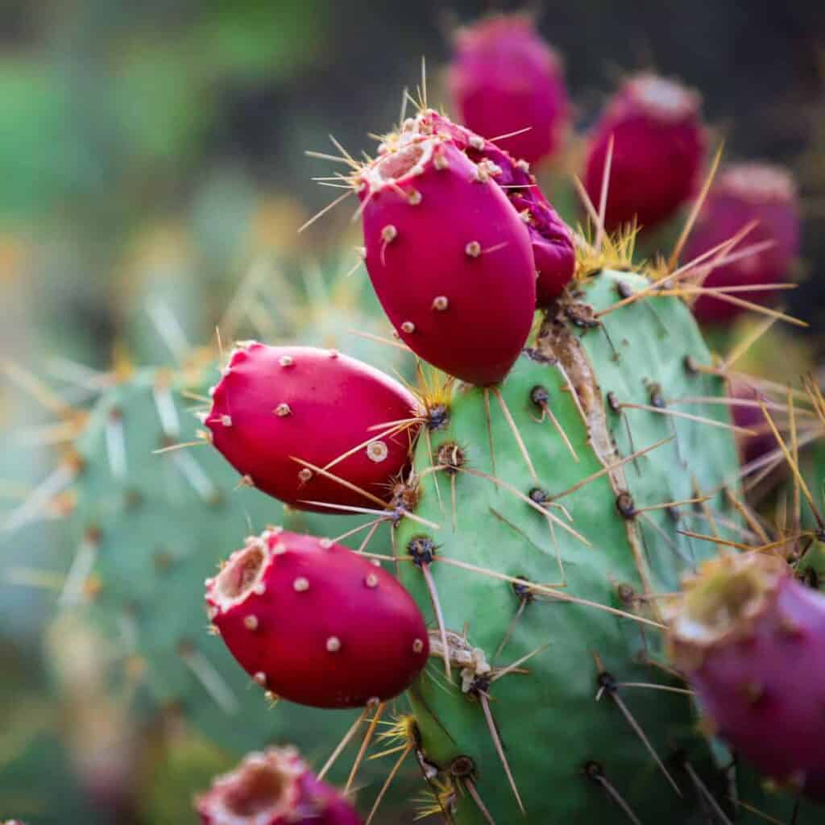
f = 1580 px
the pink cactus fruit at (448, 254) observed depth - 34.0 cm
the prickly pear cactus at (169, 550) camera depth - 54.5 cm
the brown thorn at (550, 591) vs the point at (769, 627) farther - the brown thorn at (550, 591)
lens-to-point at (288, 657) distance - 33.0 cm
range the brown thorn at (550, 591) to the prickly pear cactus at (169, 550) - 20.6 cm
